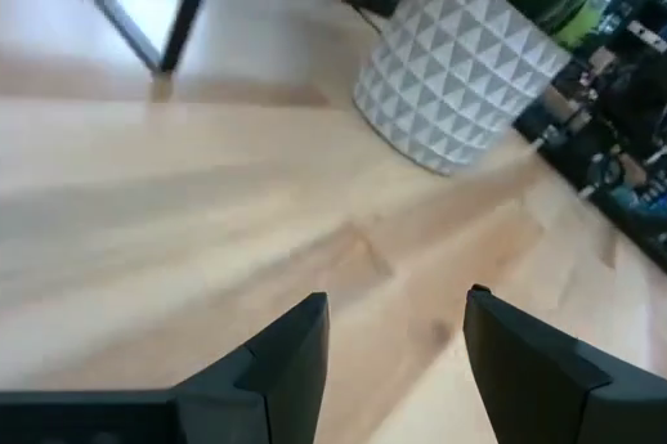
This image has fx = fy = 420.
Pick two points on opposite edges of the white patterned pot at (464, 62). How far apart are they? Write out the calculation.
True span ≈ 12.4 cm
Edges: (390, 23), (510, 124)
Span in pixels = √((510 - 390)² + (124 - 23)²) = 157 px
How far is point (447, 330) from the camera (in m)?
0.219
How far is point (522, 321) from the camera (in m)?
0.085
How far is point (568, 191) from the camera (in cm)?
64.1
